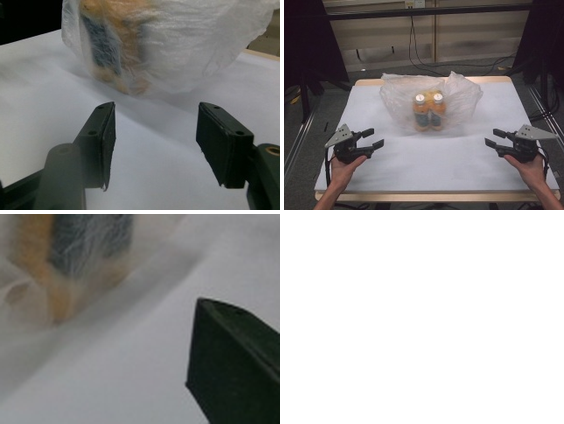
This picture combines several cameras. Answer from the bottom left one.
Q: What's the camera's distance to the point at <6, 343>?
Options: 16.8cm | 66.3cm | 42.0cm | 26.6cm
A: 26.6cm
Q: What's the camera's distance to the point at <275, 270>?
Options: 79.4cm | 43.2cm | 23.5cm
A: 43.2cm
Q: What's the camera's distance to the point at <143, 282>?
Options: 36.3cm | 18.5cm
A: 36.3cm
Q: What's the camera's distance to the point at <88, 222>?
Options: 26.1cm | 12.0cm
A: 26.1cm
Q: What's the camera's distance to the point at <155, 236>?
Options: 35.2cm | 16.1cm
A: 35.2cm
Q: What's the camera's distance to the point at <115, 382>?
Options: 26.5cm | 12.4cm | 5.8cm
A: 26.5cm
